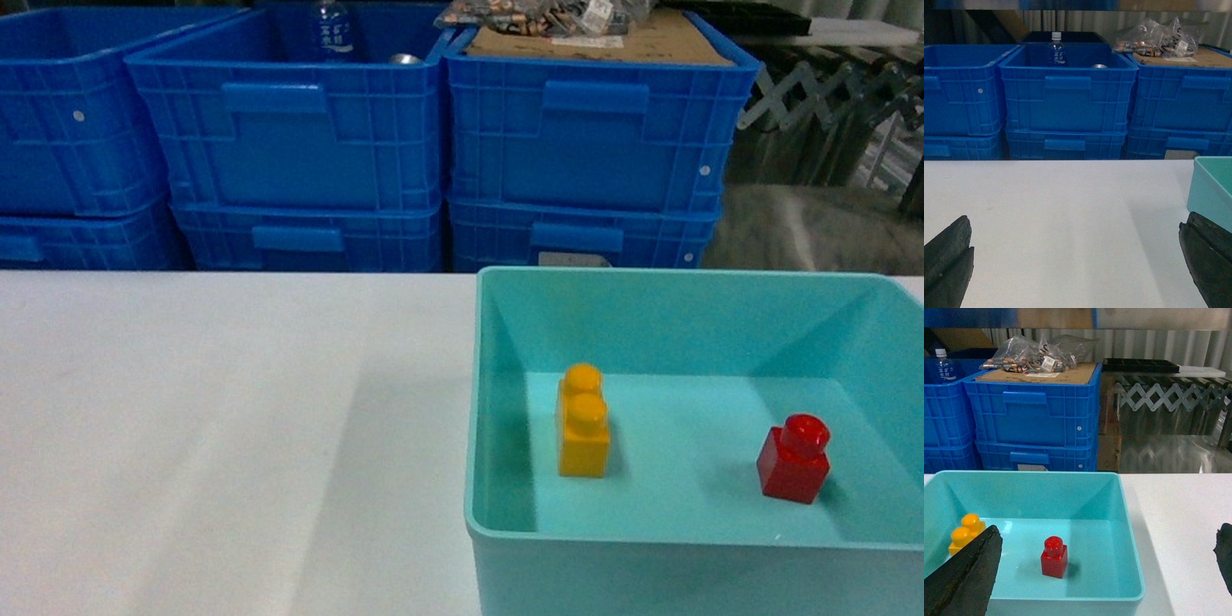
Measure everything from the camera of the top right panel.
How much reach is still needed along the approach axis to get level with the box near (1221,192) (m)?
0.212
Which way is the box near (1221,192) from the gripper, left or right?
right
